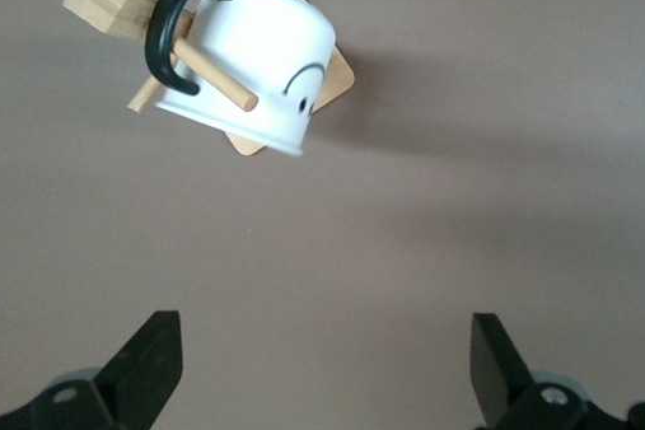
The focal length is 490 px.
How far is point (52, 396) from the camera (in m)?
0.104
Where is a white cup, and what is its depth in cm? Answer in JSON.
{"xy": [265, 36], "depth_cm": 27.9}
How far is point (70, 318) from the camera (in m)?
0.610
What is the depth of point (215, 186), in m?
0.587
